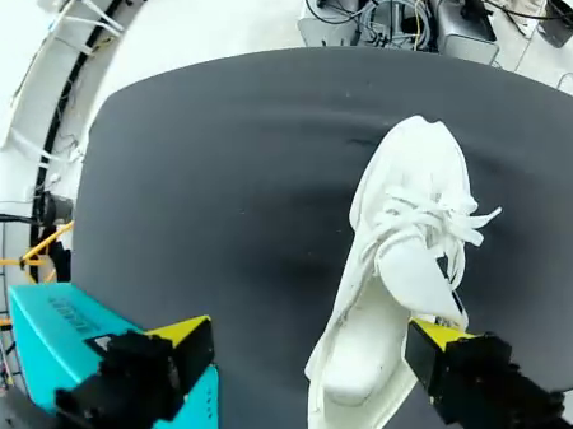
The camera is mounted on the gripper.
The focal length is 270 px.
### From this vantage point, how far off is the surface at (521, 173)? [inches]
about 8in

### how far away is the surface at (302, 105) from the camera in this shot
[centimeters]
about 29cm

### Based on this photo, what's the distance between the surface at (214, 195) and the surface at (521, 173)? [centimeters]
about 35cm

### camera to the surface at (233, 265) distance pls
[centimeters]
about 29cm

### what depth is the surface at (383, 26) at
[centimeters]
about 85cm

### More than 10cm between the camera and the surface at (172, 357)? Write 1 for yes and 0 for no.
0

